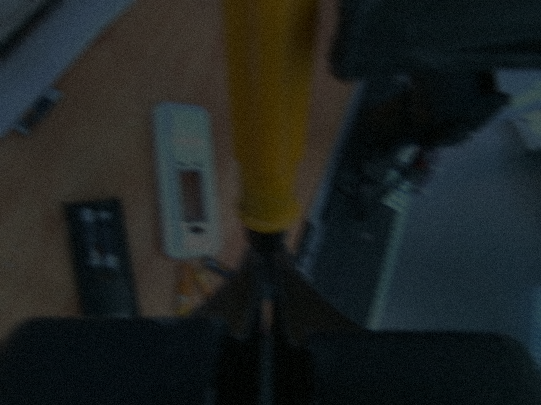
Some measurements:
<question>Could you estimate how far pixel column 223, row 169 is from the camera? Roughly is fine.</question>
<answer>It's 346 millimeters away.</answer>
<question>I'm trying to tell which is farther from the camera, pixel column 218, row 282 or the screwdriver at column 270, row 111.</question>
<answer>Pixel column 218, row 282 is the farther one.</answer>
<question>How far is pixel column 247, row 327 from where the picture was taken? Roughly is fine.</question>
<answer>It's about 69 millimeters away.</answer>
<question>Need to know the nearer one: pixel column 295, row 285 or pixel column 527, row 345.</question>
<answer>Going with pixel column 295, row 285.</answer>
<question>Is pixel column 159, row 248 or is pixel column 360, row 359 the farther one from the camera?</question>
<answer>Pixel column 159, row 248, it's more distant.</answer>
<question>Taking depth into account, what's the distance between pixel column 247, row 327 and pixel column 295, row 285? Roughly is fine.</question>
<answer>Around 31 millimeters.</answer>
